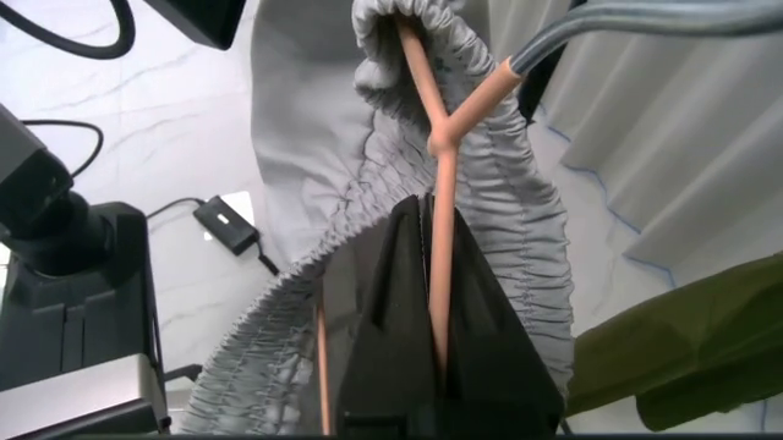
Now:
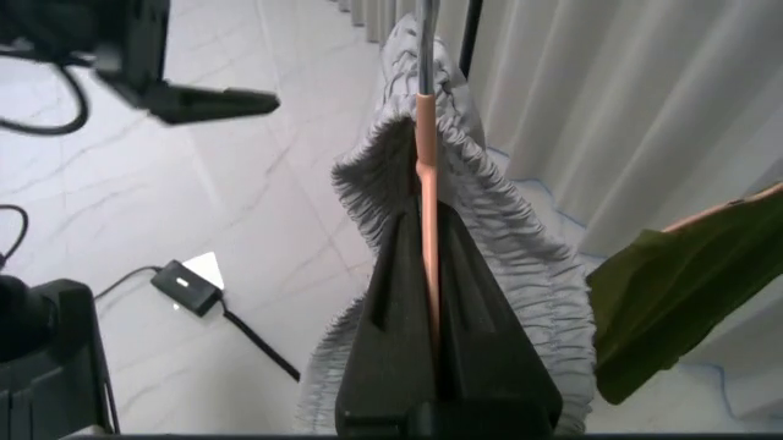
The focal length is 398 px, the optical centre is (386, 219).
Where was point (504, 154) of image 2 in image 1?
[565, 138]
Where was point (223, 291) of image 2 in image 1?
[260, 234]
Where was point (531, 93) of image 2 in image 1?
[613, 77]
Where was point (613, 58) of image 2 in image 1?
[721, 49]
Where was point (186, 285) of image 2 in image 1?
[226, 222]
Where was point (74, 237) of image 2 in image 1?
[125, 158]
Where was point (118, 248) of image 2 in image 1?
[165, 175]
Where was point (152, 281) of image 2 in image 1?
[194, 213]
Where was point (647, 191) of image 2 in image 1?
[724, 203]
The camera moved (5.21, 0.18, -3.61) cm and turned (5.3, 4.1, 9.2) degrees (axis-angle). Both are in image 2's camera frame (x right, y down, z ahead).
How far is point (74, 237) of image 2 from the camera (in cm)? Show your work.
In image 1: (125, 158)
Lens distortion: small
With the camera's turn undone = (125, 158) rotated by (-5.3, -4.1, -9.2) degrees = (80, 240)
Disparity in x = 80 − 74 = 6 px, too small to triangulate
Estimated depth ≈ 134.6 cm
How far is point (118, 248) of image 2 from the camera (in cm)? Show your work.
In image 1: (165, 175)
Lens distortion: small
With the camera's turn undone = (165, 175) rotated by (-5.3, -4.1, -9.2) degrees = (125, 250)
Disparity in x = 125 − 118 = 7 px, too small to triangulate
Estimated depth ≈ 132.8 cm
